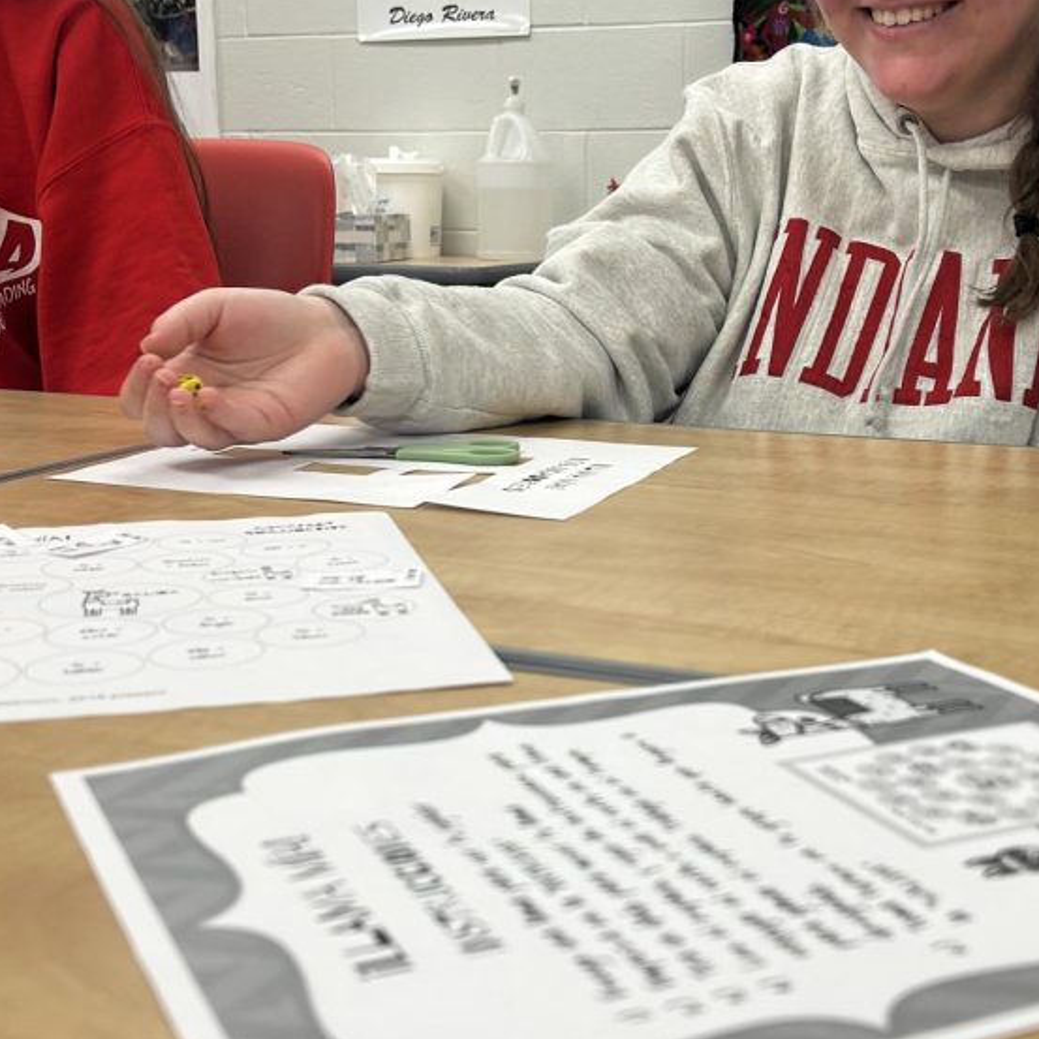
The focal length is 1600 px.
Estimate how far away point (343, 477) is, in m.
0.906
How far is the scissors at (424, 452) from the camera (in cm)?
95.1
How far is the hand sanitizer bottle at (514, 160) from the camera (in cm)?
281.6
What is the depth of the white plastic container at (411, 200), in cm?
285.0
